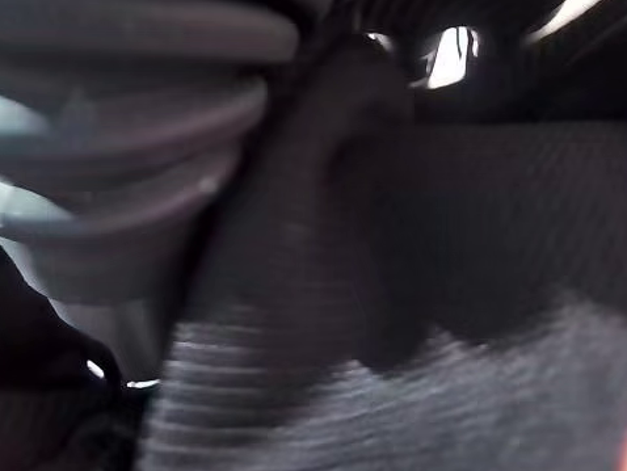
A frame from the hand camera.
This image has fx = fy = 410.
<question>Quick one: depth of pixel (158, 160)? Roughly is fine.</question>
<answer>Looks like 66 mm.</answer>
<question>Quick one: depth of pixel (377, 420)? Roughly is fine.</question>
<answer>Looks like 67 mm.</answer>
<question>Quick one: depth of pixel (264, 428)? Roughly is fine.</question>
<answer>Looks like 66 mm.</answer>
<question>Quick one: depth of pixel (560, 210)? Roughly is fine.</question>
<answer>Looks like 75 mm.</answer>
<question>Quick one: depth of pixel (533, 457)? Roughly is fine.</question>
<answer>Looks like 61 mm.</answer>
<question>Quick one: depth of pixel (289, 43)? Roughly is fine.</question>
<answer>Looks like 73 mm.</answer>
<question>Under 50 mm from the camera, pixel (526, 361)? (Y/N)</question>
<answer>N.</answer>
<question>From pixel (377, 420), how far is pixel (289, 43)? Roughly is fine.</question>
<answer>Best guess: 65 mm.</answer>
